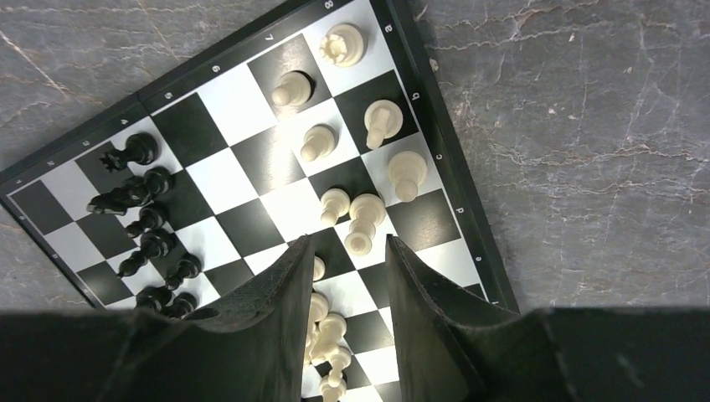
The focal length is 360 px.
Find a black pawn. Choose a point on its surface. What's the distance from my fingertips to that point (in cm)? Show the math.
Where the fingertips would meet: pixel (348, 244), depth ≈ 14.9 cm
Black pawn: pixel (188, 270), depth ≈ 22.3 cm
Ahead = object depth - fingertip depth = 22.3 - 14.9 = 7.4 cm
Right of the fingertips ≈ -10.0 cm
Down from the fingertips ≈ 2.5 cm
Distance = √(ahead² + right² + down²) = √(7.4² + (-10.0)² + 2.5²) = 12.7 cm
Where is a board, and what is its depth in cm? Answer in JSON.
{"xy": [243, 201], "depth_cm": 20.6}
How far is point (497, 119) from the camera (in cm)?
18.2
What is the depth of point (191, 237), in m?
0.222
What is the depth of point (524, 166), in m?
0.190
